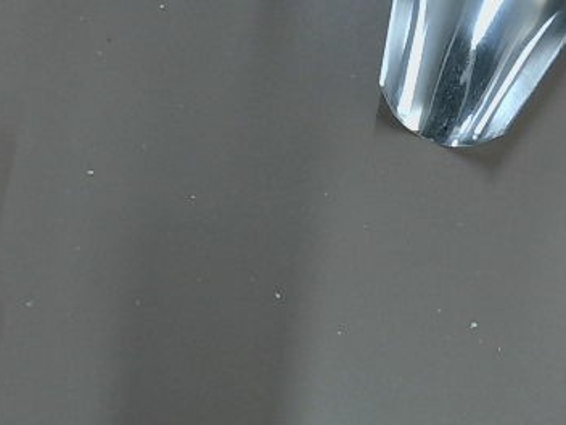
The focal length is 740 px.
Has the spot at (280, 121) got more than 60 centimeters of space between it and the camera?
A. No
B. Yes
A.

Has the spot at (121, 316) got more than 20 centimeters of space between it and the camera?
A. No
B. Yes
B.

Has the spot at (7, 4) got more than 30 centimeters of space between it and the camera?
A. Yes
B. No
A.

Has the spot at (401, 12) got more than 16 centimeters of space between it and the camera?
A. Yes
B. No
A.

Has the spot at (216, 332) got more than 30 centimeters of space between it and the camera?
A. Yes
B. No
A.

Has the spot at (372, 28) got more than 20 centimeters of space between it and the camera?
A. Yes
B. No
A.

